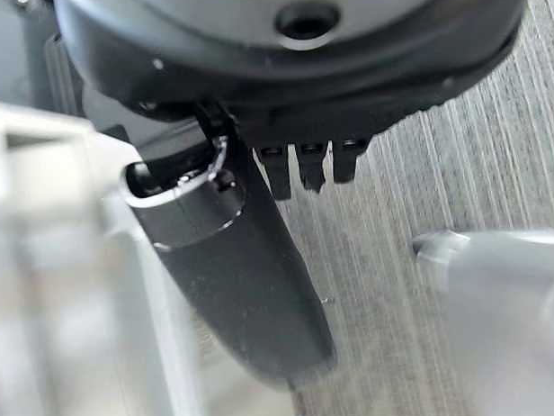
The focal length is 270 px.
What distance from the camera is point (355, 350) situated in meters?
0.653

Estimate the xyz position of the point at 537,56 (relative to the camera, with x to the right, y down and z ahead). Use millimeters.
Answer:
(464, -270, 486)

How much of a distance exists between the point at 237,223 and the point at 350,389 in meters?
0.770

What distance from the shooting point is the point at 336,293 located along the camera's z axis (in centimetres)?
67.3

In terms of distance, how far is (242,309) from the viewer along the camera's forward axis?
0.240ft

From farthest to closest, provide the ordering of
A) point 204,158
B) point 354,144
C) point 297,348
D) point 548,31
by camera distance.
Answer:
point 548,31
point 354,144
point 297,348
point 204,158

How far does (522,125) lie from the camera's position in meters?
0.502

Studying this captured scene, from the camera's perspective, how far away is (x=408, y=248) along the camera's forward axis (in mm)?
593

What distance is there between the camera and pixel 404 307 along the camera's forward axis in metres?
0.600

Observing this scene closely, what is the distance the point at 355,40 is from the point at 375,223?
0.623 meters

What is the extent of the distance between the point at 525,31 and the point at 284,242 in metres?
0.693

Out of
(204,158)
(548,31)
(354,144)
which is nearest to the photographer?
(204,158)

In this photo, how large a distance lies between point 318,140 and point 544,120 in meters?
0.638

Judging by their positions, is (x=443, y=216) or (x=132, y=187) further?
(x=443, y=216)

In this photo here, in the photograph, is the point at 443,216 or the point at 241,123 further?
the point at 443,216

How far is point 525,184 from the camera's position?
503 millimetres

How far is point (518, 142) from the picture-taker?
50.5cm

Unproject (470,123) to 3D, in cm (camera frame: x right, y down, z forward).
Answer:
(37.7, -16.3, 53.7)

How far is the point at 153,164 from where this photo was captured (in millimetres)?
59

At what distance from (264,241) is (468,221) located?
2.007ft

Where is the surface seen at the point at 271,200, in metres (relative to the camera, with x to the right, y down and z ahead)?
(-0.002, -0.002, 0.073)

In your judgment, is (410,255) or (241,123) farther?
(410,255)

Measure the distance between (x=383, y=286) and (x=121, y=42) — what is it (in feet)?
2.198
